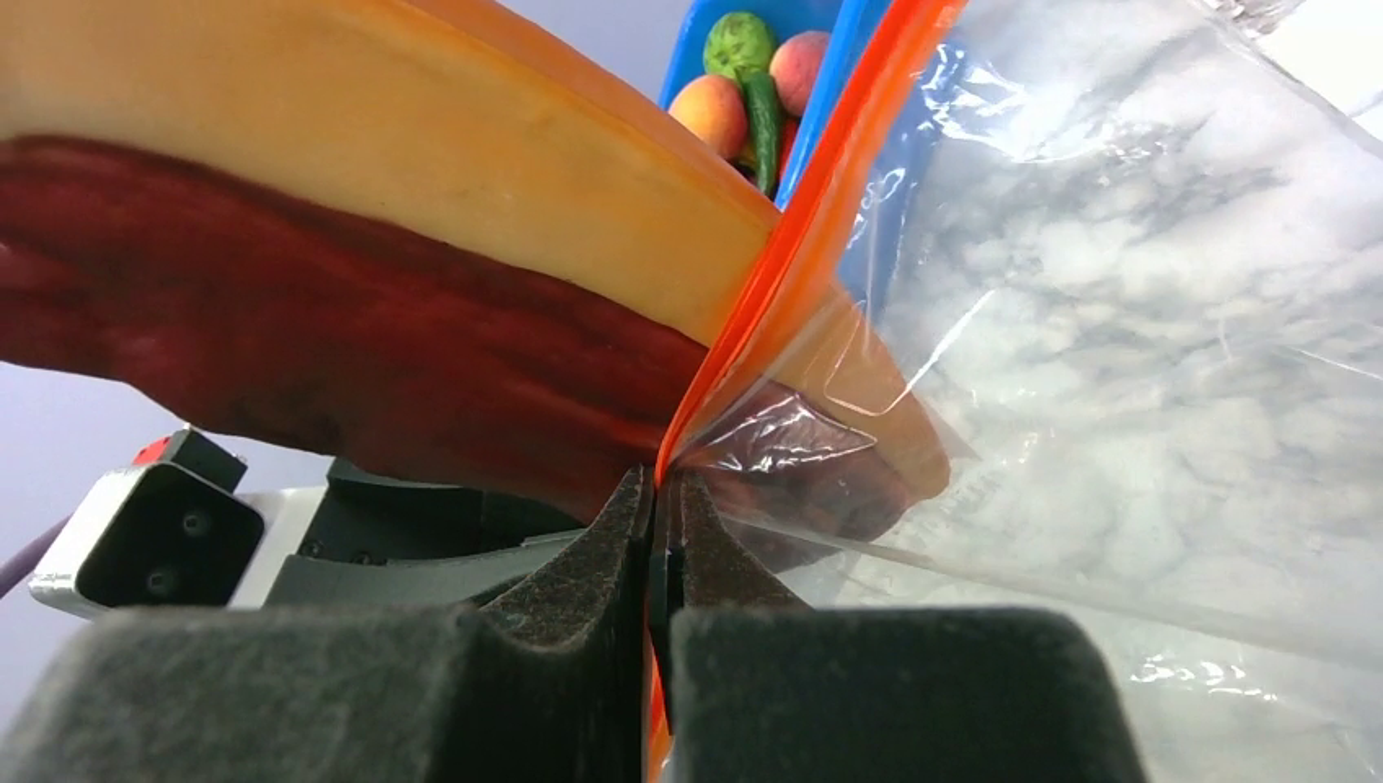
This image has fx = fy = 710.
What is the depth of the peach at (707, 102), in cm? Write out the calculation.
Real span ≈ 6.6 cm
Edges: (685, 84), (746, 134)
Apparent span = √((746 − 685)² + (134 − 84)²) = 79 px
Depth = focal length × real span ÷ apparent span = 710 × 6.6 ÷ 79 = 59.3 cm
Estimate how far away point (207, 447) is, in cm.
21.7
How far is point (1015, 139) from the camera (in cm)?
46.0
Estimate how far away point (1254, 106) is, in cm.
33.6
